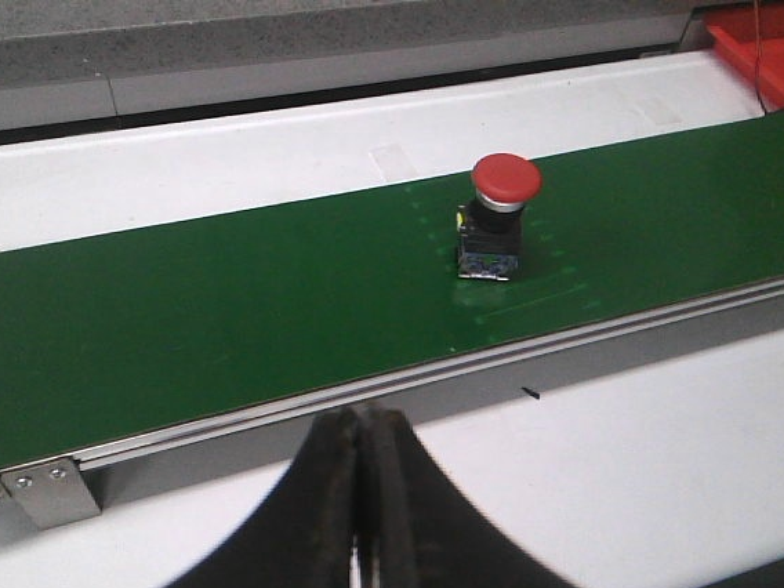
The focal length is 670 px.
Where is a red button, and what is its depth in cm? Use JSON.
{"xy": [505, 178], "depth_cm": 38.7}
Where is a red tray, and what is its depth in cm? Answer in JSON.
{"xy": [730, 26], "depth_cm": 72.1}
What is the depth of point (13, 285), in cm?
40.1
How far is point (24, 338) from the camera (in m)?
0.377
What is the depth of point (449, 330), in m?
0.393
